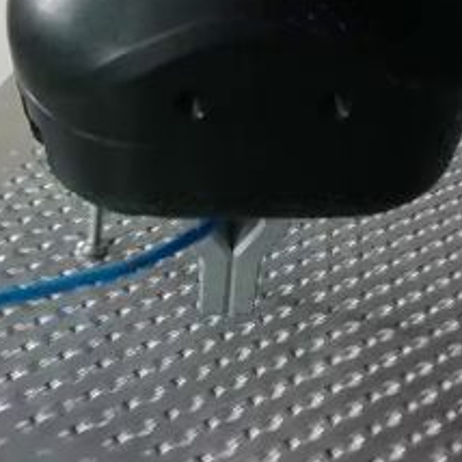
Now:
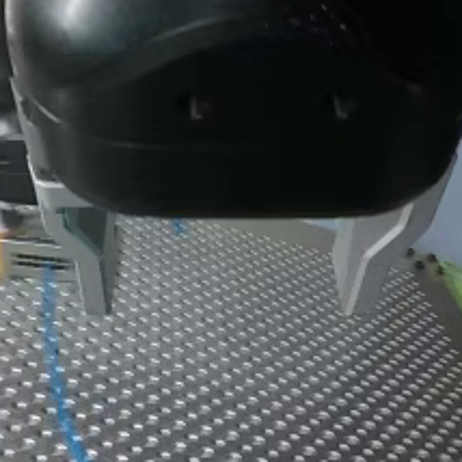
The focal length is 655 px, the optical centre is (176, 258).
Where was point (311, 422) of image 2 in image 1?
out of view
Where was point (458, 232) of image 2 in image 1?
out of view
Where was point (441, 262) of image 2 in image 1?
out of view
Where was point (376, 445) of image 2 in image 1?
out of view
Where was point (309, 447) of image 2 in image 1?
out of view
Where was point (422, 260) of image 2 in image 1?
out of view
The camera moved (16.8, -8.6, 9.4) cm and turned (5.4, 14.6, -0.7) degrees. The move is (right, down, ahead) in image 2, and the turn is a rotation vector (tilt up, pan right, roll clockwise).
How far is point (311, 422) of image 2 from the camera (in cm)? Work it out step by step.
Match in image 1: out of view, so can't triangulate
Depth by eye ≈ 51.2 cm
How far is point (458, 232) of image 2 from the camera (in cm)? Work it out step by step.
Match in image 1: out of view, so can't triangulate
Depth by eye ≈ 92.9 cm
